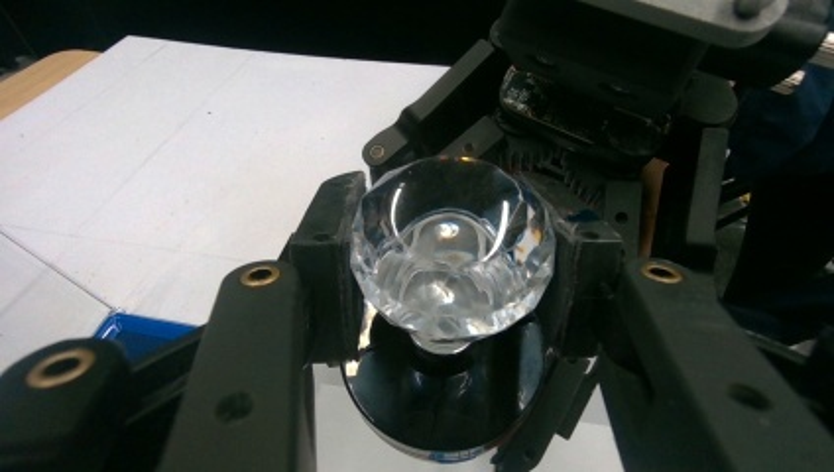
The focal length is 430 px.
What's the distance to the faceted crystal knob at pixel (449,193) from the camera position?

I'd say 0.089m.

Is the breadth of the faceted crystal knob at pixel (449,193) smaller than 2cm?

no

